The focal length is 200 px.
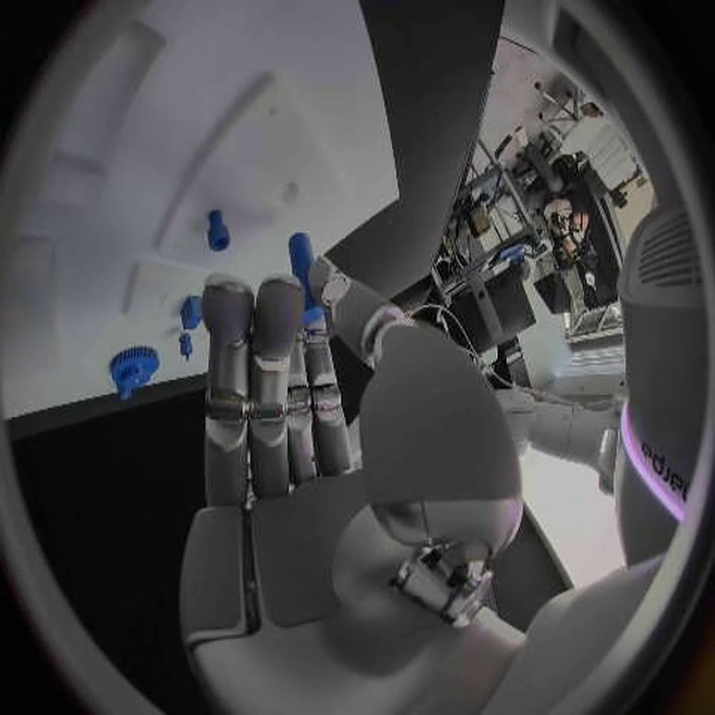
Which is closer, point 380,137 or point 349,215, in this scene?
point 380,137

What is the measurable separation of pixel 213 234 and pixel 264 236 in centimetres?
5.8

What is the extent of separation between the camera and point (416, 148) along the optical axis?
0.140m

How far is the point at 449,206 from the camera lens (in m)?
0.258

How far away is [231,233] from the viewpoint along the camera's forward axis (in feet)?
0.399

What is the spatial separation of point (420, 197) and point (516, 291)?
1.058m

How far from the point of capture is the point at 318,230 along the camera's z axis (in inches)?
7.14

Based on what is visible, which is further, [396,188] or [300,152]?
[396,188]

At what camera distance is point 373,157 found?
133 millimetres

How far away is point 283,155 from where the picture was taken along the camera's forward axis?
3.81 inches

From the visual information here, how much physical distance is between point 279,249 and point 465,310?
45.73 inches

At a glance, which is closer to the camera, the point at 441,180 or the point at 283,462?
the point at 283,462

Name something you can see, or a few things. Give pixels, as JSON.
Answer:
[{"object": "gear", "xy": [131, 368]}, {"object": "small blue peg", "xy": [303, 267]}]

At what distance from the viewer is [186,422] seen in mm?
573

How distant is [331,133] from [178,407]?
2.700 ft

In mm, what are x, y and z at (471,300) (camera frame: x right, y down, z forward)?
(705, -264, 1031)

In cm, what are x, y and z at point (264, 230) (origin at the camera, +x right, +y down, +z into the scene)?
(-7.1, -8.2, 14.1)

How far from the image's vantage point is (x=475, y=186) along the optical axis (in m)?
0.818
